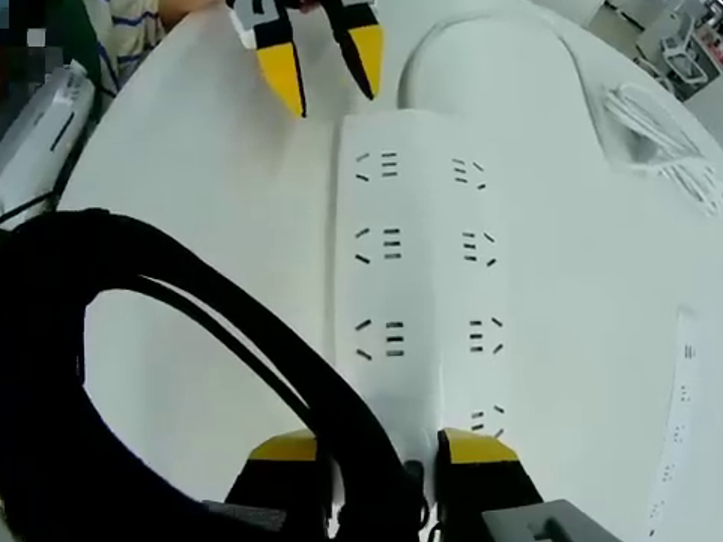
Operator: What's the depth of the spot at 136,421 in this frame (cm)? Reply in plain English.
Robot: From where the picture was taken, the spot at 136,421 is about 15.0cm away.
Operator: Camera distance of the spot at 469,407 (cm)? Reply in plain English.
Robot: The spot at 469,407 has a depth from the camera of 14.4cm.
Operator: What's the camera's distance to the spot at 541,239 (cm)? Reply in plain English.
Robot: The spot at 541,239 is at a depth of 19.6cm.
Operator: How far off is the spot at 504,45 from whoever took this picture (cm)? Reply in plain English.
Robot: From the viewpoint of this photo, the spot at 504,45 is 25.0cm away.
Operator: the spot at 614,482 vs the spot at 657,310, which is further away
Reply in plain English.
Robot: Given the spot at 614,482 and the spot at 657,310, the farther one from the lens is the spot at 657,310.
Operator: Is the spot at 421,230 less than 30cm out from the lens? Write 1 for yes and 0 for no.
Robot: 1
Operator: Distance from the spot at 541,239 to the spot at 136,421 (cm)? Reply in plain English.
Robot: In the real scene, the spot at 136,421 and the spot at 541,239 are separated by 29.9cm, point to point.
